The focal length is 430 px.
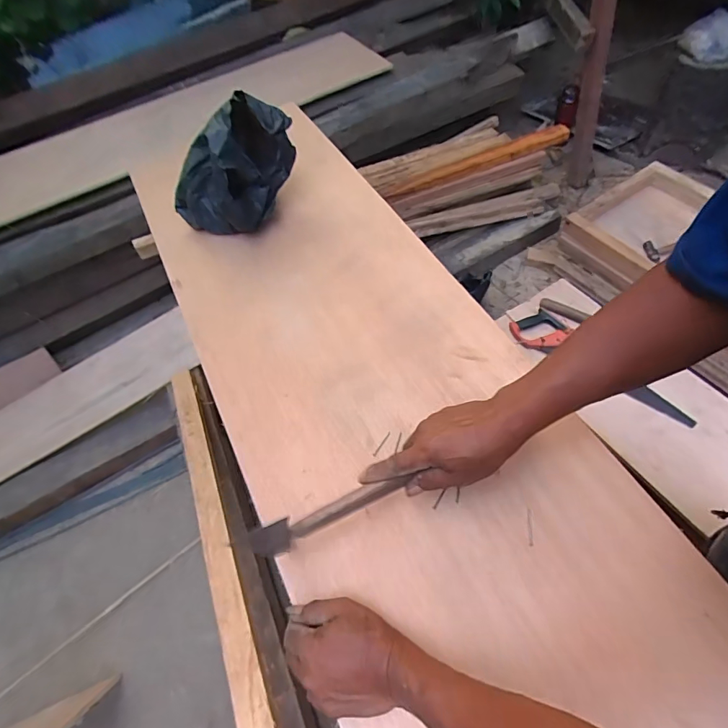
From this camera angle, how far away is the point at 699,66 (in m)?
1.479

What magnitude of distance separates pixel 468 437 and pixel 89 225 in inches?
59.00

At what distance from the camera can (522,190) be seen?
5.311 feet

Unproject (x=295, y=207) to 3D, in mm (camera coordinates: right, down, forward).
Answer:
(-126, -287, 796)

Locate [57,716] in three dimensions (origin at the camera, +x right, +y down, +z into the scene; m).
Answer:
(-0.716, 0.824, 1.015)

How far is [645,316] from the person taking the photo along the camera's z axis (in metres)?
0.374

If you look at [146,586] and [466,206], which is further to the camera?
[466,206]

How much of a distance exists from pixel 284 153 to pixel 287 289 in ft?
0.862

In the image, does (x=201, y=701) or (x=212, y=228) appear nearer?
(x=212, y=228)

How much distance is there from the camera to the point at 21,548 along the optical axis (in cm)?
129.9

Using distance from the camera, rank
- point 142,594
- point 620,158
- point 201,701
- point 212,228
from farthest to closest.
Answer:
point 620,158 → point 142,594 → point 201,701 → point 212,228

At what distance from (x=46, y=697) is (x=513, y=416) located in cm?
140.5

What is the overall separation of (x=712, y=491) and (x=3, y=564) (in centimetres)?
186.2

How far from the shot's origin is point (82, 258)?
1.415 m

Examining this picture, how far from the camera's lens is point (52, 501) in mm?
1345

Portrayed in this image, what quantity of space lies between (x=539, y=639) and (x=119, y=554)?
1.200 metres

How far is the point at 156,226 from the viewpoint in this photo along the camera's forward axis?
81.7 cm

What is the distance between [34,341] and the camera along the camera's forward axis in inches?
59.91

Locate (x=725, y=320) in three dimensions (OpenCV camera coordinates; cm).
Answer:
(29.5, -3.6, 35.5)

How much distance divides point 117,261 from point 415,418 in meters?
1.370

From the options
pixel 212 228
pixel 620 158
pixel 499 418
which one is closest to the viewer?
pixel 499 418

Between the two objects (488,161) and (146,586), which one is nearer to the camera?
(146,586)

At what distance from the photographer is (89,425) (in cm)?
138.8
